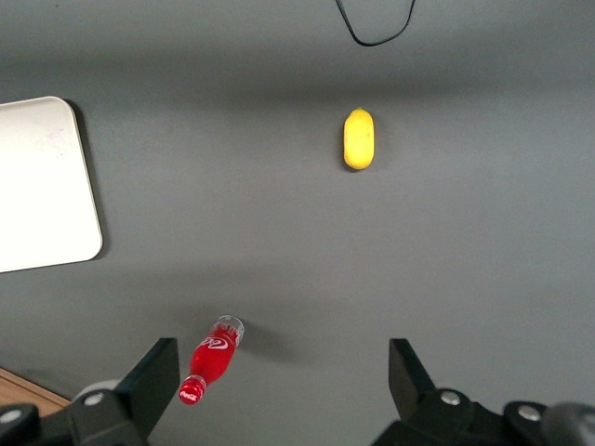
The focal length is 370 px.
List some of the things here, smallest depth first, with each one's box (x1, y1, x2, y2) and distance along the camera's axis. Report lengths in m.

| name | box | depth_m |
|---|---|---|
| red soda bottle | [179, 315, 245, 405] | 0.490 |
| yellow oblong object | [344, 108, 375, 170] | 0.507 |

